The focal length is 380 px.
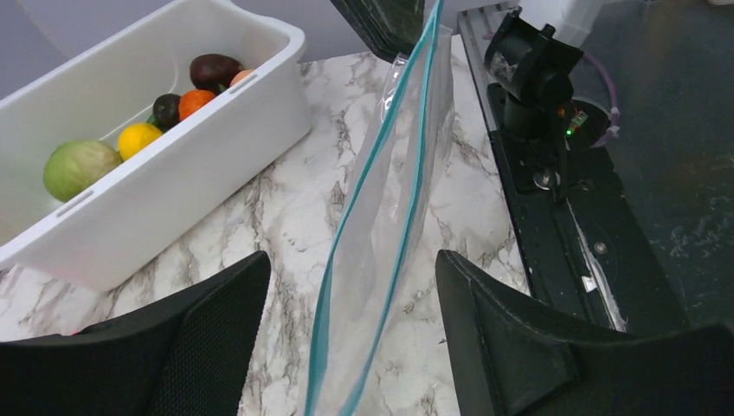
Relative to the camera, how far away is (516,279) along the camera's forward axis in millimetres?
386

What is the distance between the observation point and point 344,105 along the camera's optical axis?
1.956 ft

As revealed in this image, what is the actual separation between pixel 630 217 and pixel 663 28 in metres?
0.35

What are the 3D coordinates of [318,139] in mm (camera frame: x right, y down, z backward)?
(-78, -109, -562)

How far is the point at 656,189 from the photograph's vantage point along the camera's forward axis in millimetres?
408

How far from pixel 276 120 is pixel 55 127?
1.165 ft

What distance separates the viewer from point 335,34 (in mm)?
680

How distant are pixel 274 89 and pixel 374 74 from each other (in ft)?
0.73

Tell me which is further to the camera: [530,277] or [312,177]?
[312,177]

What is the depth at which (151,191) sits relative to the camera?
415 mm

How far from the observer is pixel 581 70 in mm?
534

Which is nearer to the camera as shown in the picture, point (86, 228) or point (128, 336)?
point (128, 336)

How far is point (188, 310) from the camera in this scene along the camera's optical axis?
86 mm

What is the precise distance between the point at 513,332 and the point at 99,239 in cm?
46.1

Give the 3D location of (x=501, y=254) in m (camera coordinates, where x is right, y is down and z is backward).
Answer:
(0.142, 0.045, -0.404)

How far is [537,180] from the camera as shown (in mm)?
438

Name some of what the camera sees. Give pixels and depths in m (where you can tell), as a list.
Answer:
- zip-top bag [381,217]
- round green ball [80,169]: 0.511 m
